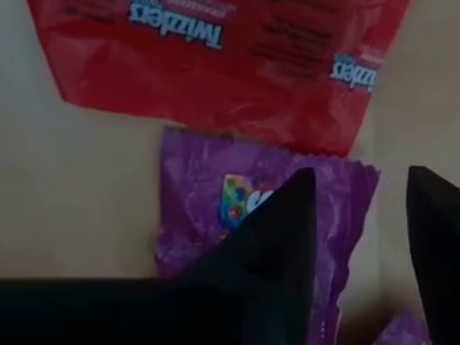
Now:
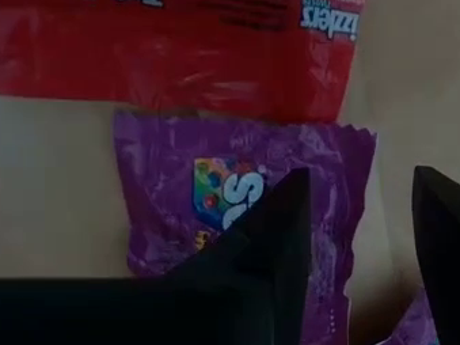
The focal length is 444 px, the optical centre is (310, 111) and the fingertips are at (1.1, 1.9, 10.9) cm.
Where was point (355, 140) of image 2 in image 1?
[362, 174]
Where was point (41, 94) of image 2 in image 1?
[111, 108]
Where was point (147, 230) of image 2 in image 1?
[176, 231]
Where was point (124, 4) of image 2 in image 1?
[190, 45]
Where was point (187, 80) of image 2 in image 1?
[231, 110]
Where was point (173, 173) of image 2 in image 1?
[205, 184]
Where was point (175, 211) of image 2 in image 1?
[204, 217]
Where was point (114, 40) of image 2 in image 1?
[178, 71]
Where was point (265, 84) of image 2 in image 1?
[294, 120]
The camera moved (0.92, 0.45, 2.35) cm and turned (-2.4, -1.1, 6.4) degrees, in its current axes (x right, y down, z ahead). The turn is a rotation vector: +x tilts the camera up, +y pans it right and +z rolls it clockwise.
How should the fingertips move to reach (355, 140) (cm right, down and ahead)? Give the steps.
In image 1: (362, 174)
Lens distortion: small
Corrected for the turn = (362, 174) rotated by (2.4, 1.1, -6.4) degrees = (376, 149)
Parallax in x = 376 - 355 = 21 px
Pixels from centre = 376 - 310 = 66 px
Depth = (focal length * move right - pixels from centre * move ahead) / parallax = (444 * 0.92 - 66 * 2.35) / 21 = (408.48 - 155.1) / 21 = 253.38 / 21 = 12.1 cm
Right of the camera = (x - centre x) * depth / focal length = (355 - 310) * 12.1 / 444 = 1.2 cm
Down from the camera = (y - centre y) * depth / focal length = (140 - 111) * 12.1 / 444 = 0.8 cm
From the fingertips = (right, down, depth) - fingertips = (1.2, 0.8, 12.1) - (1.1, 1.9, 10.9) = (0.1, -1.1, 1.2) cm
Is that point where the fingertips would close? maybe
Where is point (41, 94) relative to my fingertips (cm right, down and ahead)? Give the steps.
In image 1: (111, 108)
Lens distortion: small
Corrected for the turn = (111, 108) rotated by (2.4, 1.1, -6.4) degrees = (121, 111)
Parallax in x = 121 - 41 = 80 px
Pixels from centre = 121 - 310 = -189 px
Depth = (focal length * move right - pixels from centre * move ahead) / parallax = (444 * 0.92 - (-189) * 2.35) / 80 = (408.48 - (-444.15)) / 80 = 852.63 / 80 = 10.7 cm
Right of the camera = (x - centre x) * depth / focal length = (41 - 310) * 10.7 / 444 = -6.5 cm
Down from the camera = (y - centre y) * depth / focal length = (94 - 111) * 10.7 / 444 = -0.4 cm
From the fingertips = (right, down, depth) - fingertips = (-6.5, -0.4, 10.7) - (1.1, 1.9, 10.9) = (-7.6, -2.3, -0.2) cm
Is that point where the fingertips would close? no
